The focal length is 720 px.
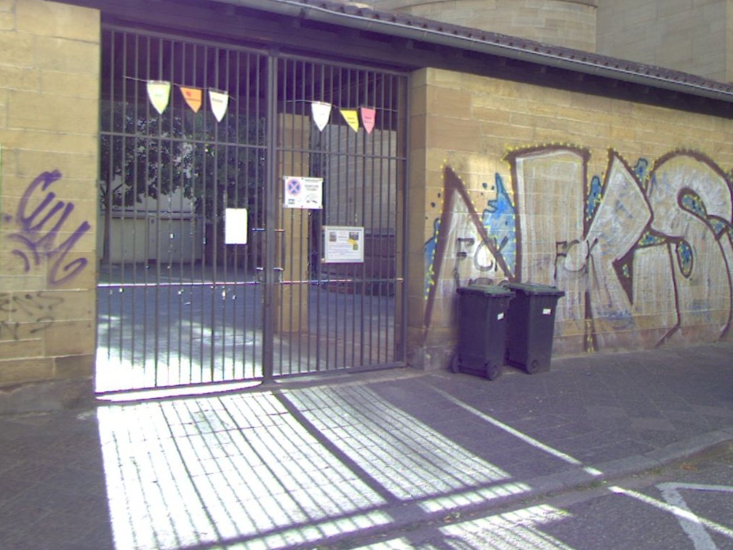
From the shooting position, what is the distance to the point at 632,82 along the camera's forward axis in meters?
9.57

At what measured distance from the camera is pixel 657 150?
10.1 metres

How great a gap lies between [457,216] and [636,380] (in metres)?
2.41

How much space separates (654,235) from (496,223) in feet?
9.84

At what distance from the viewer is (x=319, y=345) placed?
349 inches

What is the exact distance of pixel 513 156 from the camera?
8523mm

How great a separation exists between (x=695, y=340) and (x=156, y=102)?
815 centimetres

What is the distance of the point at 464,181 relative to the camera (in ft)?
26.4

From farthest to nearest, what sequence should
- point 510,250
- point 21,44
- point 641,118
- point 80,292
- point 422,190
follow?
point 641,118
point 510,250
point 422,190
point 80,292
point 21,44

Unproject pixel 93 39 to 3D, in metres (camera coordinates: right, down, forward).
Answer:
(-2.25, -1.86, 5.63)

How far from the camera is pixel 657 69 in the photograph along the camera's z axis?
1110cm

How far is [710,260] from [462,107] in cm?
516

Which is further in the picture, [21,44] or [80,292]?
[80,292]

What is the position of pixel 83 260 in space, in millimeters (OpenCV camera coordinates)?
(-2306, -107, 5632)

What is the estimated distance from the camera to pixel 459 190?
26.3 ft

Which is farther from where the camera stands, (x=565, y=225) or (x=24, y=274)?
(x=565, y=225)

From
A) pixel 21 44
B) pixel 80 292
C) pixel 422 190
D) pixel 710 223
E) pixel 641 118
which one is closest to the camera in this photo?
pixel 21 44

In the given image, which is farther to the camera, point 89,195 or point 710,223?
point 710,223

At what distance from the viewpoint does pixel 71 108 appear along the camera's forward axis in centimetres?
549

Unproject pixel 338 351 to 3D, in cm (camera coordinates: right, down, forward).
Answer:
(-35, 86, 855)

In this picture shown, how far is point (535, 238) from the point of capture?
879cm

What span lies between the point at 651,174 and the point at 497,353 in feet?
12.7

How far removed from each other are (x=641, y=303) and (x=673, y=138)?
228 centimetres
